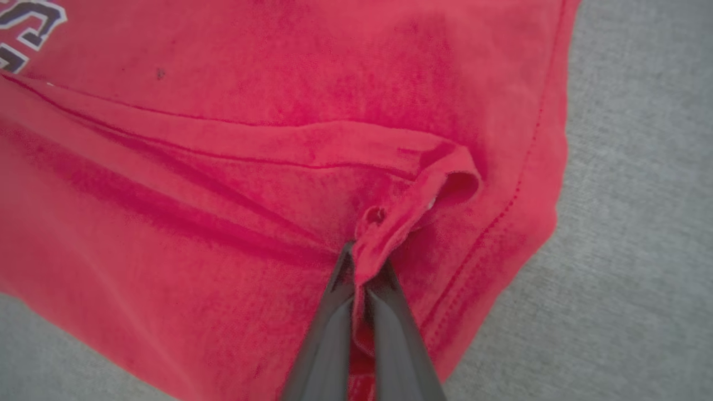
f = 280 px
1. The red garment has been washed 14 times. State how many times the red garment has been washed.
14 times
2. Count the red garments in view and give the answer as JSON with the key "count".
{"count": 1}
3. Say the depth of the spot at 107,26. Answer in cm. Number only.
11.7
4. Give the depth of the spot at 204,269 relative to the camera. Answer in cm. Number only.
10.2
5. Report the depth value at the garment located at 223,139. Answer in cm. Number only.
10.5
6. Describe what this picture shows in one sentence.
A gripper with two dark jaws is holding the folded edge of a red garment with part of a printed letter design, lying on a grey fabric surface.
